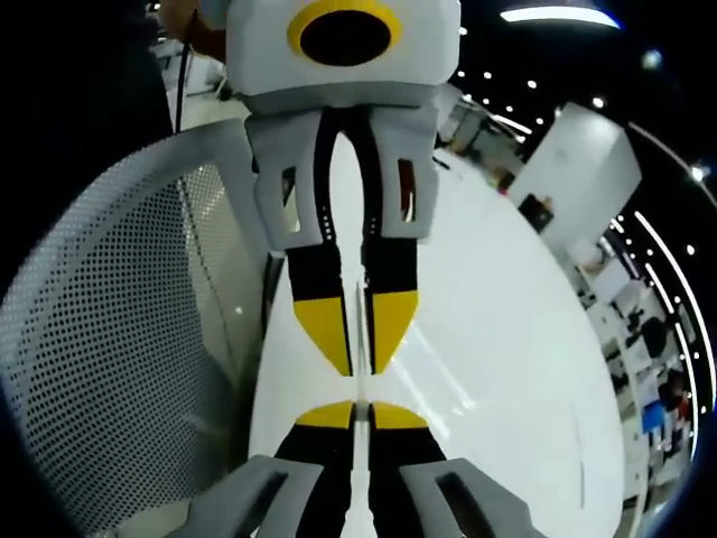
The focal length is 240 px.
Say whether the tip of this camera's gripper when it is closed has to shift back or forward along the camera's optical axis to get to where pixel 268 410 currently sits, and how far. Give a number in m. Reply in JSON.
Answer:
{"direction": "forward", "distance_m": 0.033}

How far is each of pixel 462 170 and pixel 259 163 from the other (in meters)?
1.37

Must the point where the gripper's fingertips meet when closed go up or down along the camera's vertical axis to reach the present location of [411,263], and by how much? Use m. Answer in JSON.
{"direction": "up", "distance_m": 0.065}

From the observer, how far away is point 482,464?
183 mm

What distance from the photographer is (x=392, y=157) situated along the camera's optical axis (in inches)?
3.36

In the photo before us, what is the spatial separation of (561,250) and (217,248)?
275.3 centimetres

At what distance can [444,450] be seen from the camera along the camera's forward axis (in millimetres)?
186

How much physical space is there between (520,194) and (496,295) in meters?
2.50

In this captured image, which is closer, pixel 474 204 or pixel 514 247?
pixel 514 247

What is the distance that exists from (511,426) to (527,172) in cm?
284.8

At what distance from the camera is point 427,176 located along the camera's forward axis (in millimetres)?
89

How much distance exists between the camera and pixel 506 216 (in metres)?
0.90

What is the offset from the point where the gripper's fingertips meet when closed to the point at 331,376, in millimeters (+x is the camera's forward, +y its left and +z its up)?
(74, 37, -26)

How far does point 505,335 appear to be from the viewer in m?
0.34

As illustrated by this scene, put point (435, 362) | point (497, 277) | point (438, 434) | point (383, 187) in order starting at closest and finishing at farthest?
point (383, 187) < point (438, 434) < point (435, 362) < point (497, 277)

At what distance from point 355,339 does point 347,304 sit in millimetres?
43

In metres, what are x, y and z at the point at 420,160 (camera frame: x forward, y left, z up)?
(0.086, -0.025, 0.051)

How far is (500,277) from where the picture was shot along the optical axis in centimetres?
46.2

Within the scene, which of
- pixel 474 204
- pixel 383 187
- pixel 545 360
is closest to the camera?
pixel 383 187

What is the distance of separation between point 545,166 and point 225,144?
2.88m

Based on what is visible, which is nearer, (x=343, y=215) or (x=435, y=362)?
(x=435, y=362)

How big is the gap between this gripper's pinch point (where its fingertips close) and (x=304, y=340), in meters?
0.11

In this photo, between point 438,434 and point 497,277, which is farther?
point 497,277

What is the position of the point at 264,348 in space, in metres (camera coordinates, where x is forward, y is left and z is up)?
(0.193, 0.083, -0.055)

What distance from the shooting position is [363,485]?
0.471 ft

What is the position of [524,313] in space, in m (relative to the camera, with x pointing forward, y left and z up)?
(0.416, -0.353, -0.059)

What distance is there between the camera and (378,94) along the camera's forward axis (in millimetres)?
66
